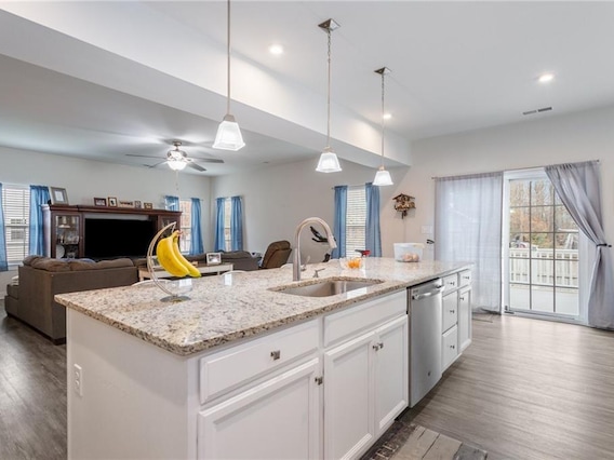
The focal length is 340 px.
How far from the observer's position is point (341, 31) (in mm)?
2570

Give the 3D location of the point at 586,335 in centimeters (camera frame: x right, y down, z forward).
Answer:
(324, 122, 394)

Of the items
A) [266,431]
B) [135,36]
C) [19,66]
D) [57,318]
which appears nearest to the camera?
[266,431]

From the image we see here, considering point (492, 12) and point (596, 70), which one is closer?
point (492, 12)

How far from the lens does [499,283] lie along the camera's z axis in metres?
4.82

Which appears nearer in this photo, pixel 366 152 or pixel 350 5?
pixel 350 5

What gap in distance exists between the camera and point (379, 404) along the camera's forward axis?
74.4 inches

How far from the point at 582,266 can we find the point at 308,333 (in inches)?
182

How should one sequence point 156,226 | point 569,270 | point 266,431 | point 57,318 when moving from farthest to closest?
point 156,226 > point 569,270 > point 57,318 > point 266,431

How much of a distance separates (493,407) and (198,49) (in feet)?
11.0

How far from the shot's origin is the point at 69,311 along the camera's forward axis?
1551 mm

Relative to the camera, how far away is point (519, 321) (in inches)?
179

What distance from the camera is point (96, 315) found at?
1.29 metres

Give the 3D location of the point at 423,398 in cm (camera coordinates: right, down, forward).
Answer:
(85, 124, 248)

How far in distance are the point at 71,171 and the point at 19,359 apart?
4869 millimetres

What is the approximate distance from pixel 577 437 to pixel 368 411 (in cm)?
136

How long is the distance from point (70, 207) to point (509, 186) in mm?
7524

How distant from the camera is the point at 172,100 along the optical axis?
274cm

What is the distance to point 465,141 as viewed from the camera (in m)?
5.14

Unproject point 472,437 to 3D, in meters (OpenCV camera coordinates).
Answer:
(1.00, 1.25, 2.03)

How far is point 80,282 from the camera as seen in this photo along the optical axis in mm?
3753

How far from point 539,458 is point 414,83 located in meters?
3.23
